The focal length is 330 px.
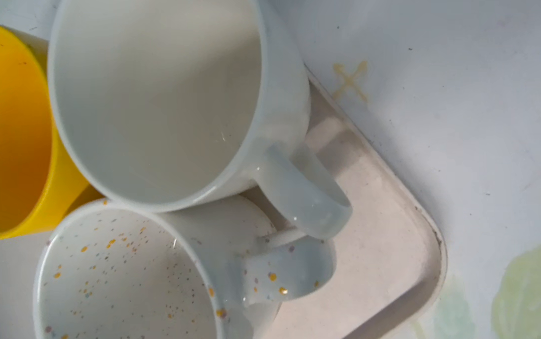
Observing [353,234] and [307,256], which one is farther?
[353,234]

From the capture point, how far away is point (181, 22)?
15.1 centimetres

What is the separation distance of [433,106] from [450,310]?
0.101 meters

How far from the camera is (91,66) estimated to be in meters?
0.131

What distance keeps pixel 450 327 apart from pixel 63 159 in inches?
7.83

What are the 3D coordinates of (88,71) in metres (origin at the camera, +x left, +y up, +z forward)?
(0.067, 0.033, 0.130)

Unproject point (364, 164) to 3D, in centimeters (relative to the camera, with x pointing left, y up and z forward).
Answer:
(-5.3, 0.2, 18.6)

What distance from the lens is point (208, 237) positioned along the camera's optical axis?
0.120 metres

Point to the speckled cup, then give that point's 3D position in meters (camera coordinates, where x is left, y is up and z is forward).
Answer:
(131, 325), at (0.069, -0.073, 0.164)

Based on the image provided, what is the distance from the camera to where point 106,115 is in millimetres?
135

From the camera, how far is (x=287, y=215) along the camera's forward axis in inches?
4.23

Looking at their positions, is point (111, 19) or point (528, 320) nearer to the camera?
point (111, 19)

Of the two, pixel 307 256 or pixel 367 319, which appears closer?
pixel 307 256

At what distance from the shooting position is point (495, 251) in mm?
166

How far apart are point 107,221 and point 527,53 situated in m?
0.209

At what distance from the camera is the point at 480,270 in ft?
0.553

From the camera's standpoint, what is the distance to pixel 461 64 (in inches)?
6.75

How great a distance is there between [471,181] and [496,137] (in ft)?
0.075
